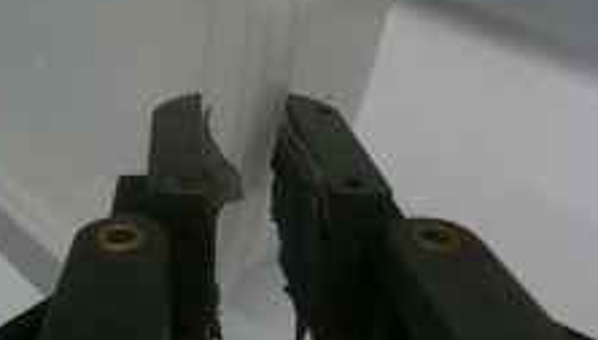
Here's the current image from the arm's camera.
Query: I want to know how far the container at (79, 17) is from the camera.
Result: 0.132 meters.
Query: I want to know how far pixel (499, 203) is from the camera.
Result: 0.204 meters.
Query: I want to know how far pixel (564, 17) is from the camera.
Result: 0.236 meters.
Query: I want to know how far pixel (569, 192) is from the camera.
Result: 0.204 meters.
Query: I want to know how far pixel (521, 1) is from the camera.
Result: 0.241 meters.
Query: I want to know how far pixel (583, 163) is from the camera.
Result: 0.209 meters.
